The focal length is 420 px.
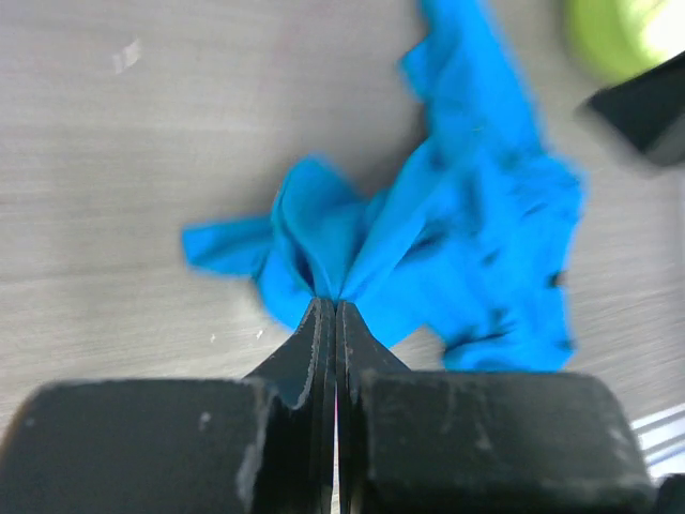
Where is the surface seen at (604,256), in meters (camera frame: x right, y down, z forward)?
(0.298, -0.003, 0.476)

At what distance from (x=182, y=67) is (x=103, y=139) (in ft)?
0.242

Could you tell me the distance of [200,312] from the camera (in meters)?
0.296

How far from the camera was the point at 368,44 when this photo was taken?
13.83 inches

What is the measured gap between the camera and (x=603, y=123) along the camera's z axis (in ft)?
0.797

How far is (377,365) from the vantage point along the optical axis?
88 millimetres

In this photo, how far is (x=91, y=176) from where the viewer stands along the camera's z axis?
268 millimetres

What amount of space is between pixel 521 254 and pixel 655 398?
0.306 meters

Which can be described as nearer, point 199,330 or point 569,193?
point 199,330

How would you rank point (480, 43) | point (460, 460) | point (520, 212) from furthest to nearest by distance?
point (520, 212) > point (480, 43) > point (460, 460)

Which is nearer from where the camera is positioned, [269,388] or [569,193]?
[269,388]

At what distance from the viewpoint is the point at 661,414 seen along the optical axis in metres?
0.522

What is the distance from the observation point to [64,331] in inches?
10.33

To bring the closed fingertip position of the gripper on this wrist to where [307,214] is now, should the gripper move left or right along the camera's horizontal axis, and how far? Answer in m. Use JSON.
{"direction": "left", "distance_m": 0.023}

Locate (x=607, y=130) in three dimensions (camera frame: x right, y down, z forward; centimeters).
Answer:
(15.1, -7.4, 23.8)

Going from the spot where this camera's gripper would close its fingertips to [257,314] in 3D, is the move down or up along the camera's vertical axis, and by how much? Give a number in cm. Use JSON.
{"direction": "down", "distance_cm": 2.3}

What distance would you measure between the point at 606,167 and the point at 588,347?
20.6 centimetres

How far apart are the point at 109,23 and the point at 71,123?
0.237 feet

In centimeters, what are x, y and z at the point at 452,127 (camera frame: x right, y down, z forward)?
(9.5, -11.4, 36.5)

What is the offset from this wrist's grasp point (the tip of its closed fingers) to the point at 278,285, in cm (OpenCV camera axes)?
(-4.3, 0.0, 15.1)

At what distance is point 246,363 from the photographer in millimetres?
310

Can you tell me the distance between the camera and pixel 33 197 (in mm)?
256

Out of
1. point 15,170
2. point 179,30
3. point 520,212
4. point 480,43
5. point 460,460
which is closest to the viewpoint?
point 460,460

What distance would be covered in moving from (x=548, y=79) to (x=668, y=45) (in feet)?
0.446

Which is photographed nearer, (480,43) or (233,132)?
(233,132)

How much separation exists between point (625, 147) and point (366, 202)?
0.583 ft

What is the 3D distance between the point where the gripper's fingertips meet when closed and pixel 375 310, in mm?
189
